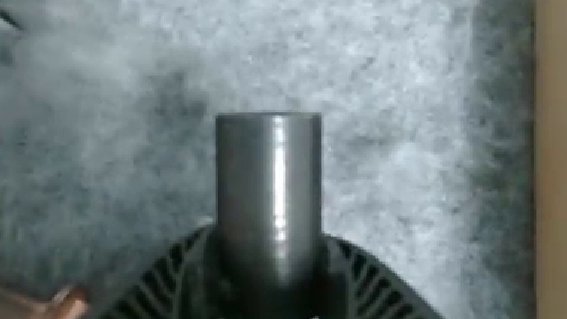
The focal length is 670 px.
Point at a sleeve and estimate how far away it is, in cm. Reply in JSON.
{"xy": [267, 204], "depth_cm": 11.6}
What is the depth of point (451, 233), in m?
0.16
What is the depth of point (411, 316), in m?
0.10
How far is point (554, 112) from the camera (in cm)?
16.4
